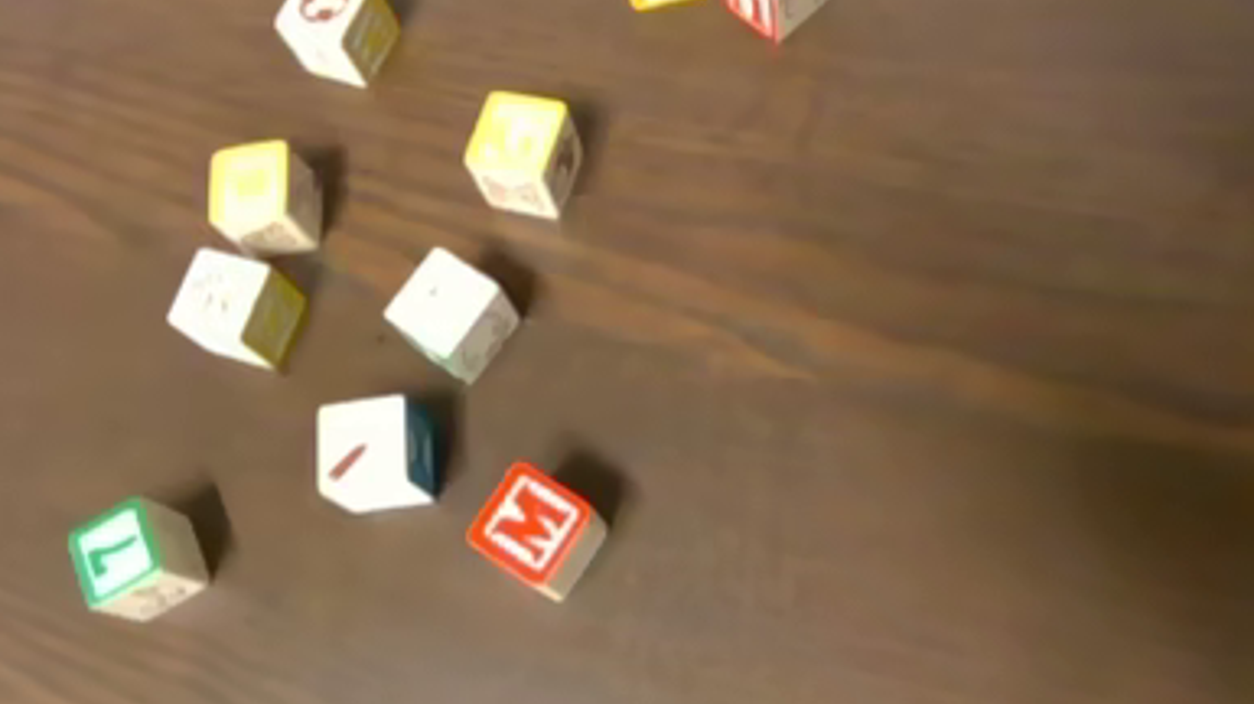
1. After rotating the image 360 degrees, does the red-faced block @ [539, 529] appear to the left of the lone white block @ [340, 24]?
No.
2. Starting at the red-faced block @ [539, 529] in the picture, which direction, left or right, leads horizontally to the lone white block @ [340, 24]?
Left.
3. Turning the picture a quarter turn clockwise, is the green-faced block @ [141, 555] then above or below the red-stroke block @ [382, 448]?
Above.
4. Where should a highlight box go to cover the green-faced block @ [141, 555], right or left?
Left.
